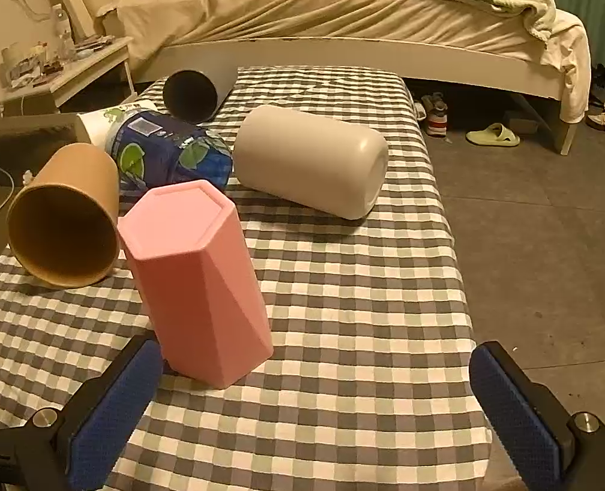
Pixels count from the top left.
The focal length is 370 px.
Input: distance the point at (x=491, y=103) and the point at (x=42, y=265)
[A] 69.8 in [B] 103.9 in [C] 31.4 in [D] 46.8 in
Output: [A]
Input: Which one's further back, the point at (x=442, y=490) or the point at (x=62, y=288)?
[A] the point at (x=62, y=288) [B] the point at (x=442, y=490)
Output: [A]
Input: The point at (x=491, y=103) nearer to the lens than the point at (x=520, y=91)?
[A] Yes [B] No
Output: [B]
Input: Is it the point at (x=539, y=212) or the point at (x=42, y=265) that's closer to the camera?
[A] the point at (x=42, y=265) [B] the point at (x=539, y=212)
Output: [A]
